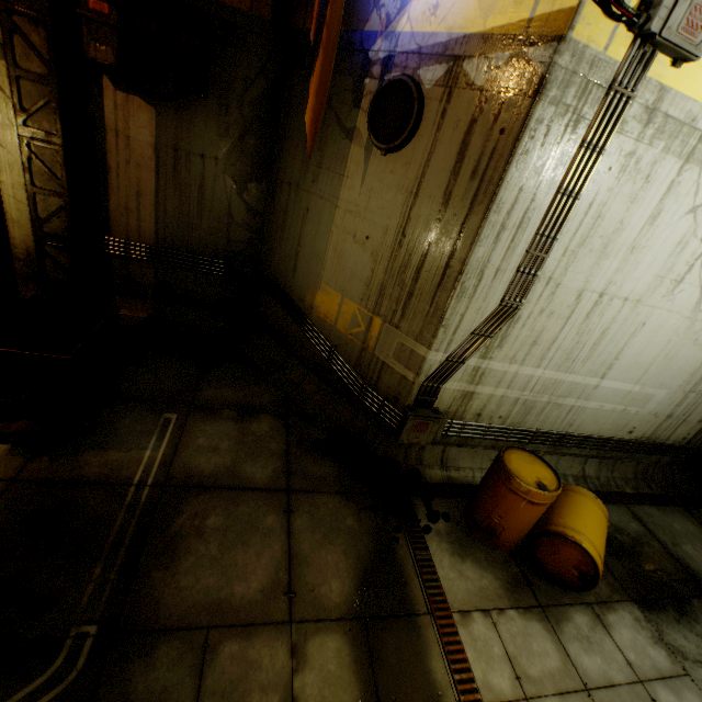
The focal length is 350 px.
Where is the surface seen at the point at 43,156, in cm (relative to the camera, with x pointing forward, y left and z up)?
(527, 462, 293)

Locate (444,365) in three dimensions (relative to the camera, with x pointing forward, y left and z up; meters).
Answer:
(4.80, -1.28, -0.20)

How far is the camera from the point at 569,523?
443cm

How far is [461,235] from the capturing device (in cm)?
411

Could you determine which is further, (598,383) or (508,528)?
(598,383)

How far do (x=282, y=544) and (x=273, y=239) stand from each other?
5.04 meters

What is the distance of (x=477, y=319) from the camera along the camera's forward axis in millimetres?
4535

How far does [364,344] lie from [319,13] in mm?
3957

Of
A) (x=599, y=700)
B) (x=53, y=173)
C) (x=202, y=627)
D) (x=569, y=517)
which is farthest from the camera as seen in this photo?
(x=53, y=173)

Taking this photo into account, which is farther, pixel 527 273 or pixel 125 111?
pixel 125 111

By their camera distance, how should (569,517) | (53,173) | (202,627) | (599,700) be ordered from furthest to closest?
1. (53,173)
2. (569,517)
3. (599,700)
4. (202,627)

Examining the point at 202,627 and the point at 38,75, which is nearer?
the point at 202,627

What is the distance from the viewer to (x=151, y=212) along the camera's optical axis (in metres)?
6.35

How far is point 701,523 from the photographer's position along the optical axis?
6387 millimetres

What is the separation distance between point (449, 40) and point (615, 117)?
1930 millimetres

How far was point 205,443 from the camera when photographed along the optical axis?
4.95 meters

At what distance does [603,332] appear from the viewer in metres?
5.00

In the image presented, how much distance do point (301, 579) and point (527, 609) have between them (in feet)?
8.85

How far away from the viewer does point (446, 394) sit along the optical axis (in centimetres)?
511

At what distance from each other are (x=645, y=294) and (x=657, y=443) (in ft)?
11.6

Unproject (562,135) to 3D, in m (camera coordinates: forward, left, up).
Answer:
(3.56, -2.14, 2.19)

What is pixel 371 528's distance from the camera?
450cm

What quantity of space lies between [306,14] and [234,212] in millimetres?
3128
